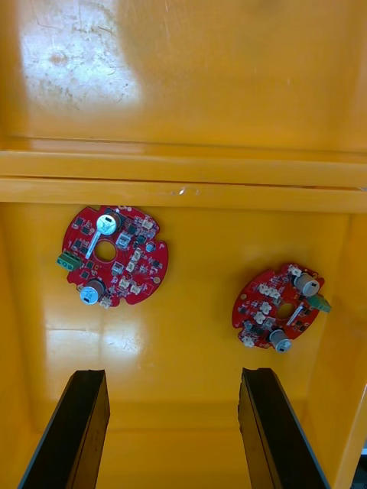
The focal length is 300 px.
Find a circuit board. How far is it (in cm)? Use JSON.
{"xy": [138, 265], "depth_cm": 25.5}
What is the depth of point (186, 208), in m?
0.254
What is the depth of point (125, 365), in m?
0.304
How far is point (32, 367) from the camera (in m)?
0.303
